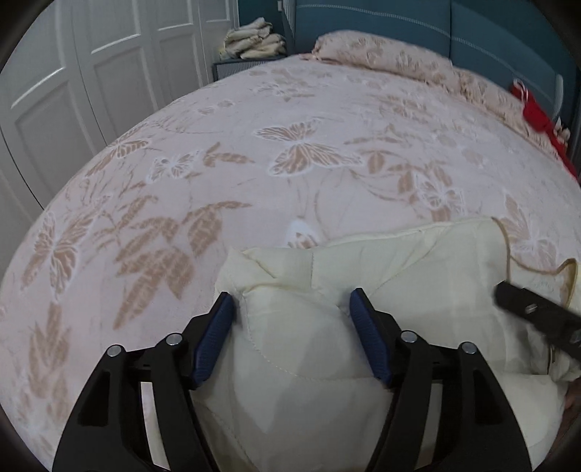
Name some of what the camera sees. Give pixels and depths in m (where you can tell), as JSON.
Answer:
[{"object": "teal padded headboard", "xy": [472, 28]}, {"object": "garment", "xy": [290, 344], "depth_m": 0.107}, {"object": "matching pink patterned pillow", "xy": [381, 50]}]

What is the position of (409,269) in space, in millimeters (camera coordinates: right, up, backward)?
(83, -24, -139)

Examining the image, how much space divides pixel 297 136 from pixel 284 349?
238 millimetres

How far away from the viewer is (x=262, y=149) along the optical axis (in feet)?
0.78

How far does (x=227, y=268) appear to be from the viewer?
0.451ft

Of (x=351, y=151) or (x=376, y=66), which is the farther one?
(x=376, y=66)

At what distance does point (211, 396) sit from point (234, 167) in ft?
0.66

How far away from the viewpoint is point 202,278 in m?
0.14

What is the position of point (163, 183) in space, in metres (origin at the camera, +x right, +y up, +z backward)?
(-0.133, 0.054, -0.203)

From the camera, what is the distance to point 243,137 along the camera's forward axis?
25.9 centimetres

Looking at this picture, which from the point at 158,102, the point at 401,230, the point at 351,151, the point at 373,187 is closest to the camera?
the point at 401,230

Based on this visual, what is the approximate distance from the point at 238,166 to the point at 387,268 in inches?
6.71

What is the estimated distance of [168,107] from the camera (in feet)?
1.20

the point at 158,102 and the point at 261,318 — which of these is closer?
the point at 261,318

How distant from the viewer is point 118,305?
0.400 feet

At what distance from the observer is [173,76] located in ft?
2.75

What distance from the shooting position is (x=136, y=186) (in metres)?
0.20

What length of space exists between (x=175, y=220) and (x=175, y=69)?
3.990ft
